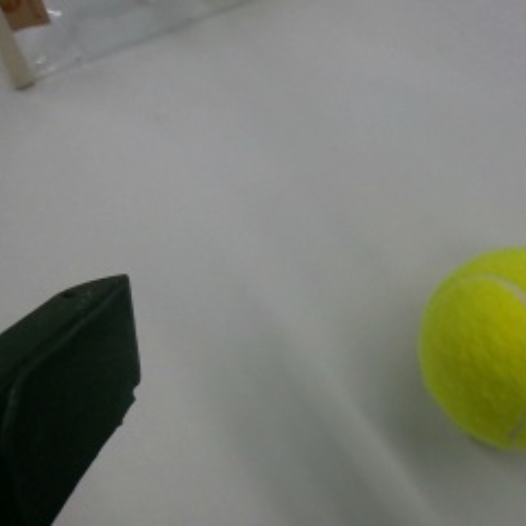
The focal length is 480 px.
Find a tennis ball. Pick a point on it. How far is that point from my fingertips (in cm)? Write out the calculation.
Where the fingertips would meet: at (363, 290), depth: about 11.2 cm
Tennis ball: at (516, 307), depth: about 13.4 cm
Ahead = object depth - fingertip depth = 13.4 - 11.2 = 2.2 cm
Right of the fingertips: about 4.5 cm
Down from the fingertips: about 0.6 cm
Total distance = sqrt(ahead^2 + right^2 + down^2) = sqrt(2.2^2 + 4.5^2 + 0.6^2) = 5.0 cm
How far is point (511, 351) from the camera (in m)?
0.13
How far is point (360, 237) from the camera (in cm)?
21.4
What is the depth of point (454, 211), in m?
0.22
